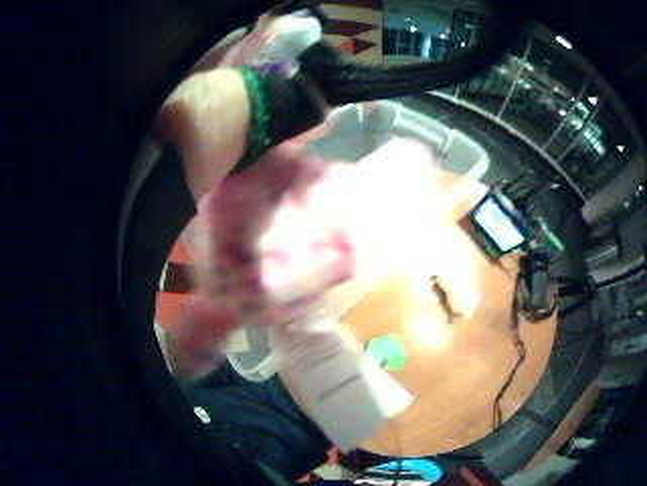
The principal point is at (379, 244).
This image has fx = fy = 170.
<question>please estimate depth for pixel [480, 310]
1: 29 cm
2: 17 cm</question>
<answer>1: 29 cm</answer>
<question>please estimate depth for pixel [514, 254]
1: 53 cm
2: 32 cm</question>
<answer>2: 32 cm</answer>
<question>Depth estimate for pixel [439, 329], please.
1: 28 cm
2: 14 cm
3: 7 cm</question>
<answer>1: 28 cm</answer>
